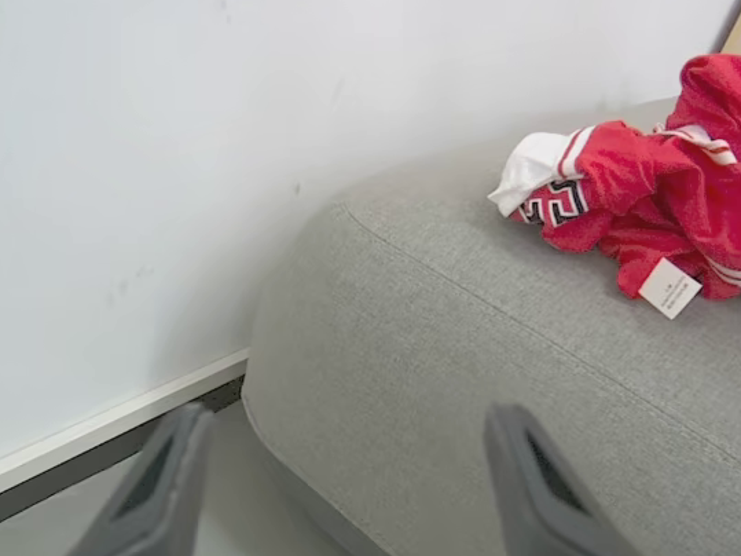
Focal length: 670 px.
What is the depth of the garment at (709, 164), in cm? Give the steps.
Actual size ~ 13.4 cm
Endpoints: (684, 271), (735, 57)
Size in pixels = sqrt((735 - 684)**2 + (271 - 57)**2) = 220 px
Distance from the camera = focal length * actual size / size in pixels = 670 * 13.4 / 220 = 40.8 cm
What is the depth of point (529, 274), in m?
0.445
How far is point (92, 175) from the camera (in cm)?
48.0
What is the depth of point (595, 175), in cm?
40.5
